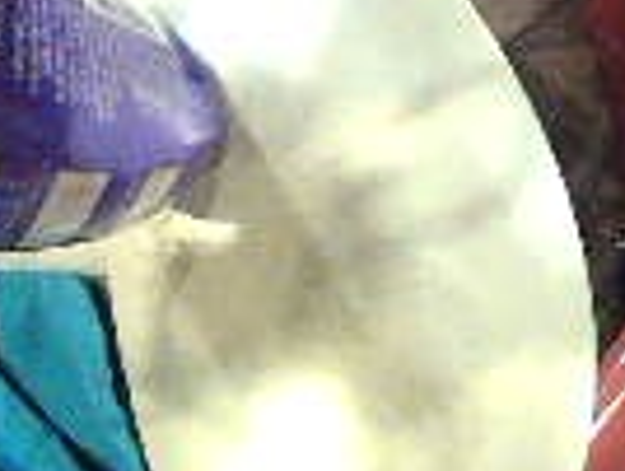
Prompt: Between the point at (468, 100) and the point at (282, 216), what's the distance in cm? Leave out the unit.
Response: 6.7

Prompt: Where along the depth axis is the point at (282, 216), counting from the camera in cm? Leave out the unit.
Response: 11.3

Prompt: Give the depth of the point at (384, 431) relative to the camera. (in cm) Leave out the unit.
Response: 11.1

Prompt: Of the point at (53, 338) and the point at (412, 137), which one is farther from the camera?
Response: point at (53, 338)

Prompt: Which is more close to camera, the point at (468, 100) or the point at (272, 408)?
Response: point at (468, 100)

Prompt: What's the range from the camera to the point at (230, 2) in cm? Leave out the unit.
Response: 11.0

